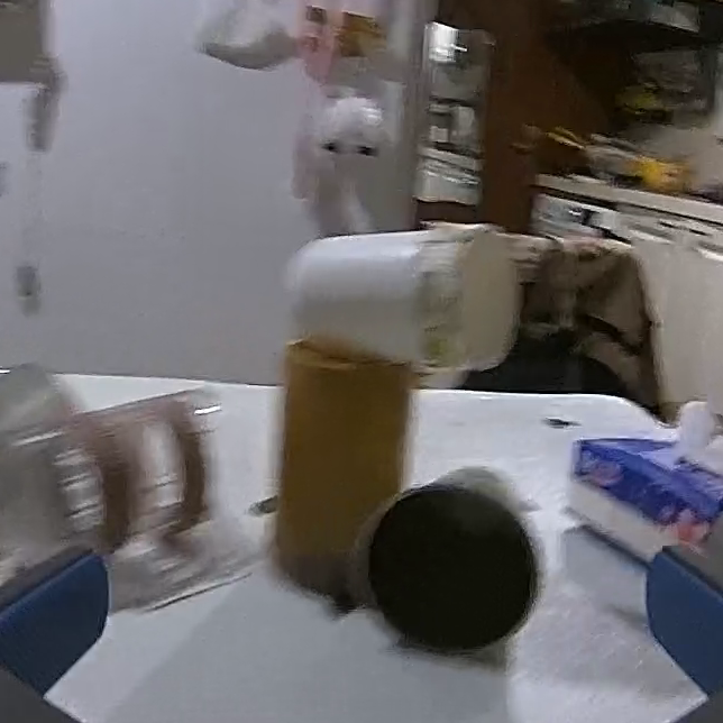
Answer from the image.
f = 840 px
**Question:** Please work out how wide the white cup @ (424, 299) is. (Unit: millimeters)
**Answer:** 59 mm.

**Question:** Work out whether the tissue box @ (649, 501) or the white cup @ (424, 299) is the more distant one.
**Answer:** The tissue box.

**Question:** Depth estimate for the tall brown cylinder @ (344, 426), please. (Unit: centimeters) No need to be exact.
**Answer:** 39 cm.

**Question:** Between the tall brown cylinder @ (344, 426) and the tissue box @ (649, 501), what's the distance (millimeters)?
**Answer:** 182 mm.

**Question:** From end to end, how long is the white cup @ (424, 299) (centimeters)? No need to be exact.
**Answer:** 11 cm.

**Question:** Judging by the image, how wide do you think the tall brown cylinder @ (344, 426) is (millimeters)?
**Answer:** 60 mm.

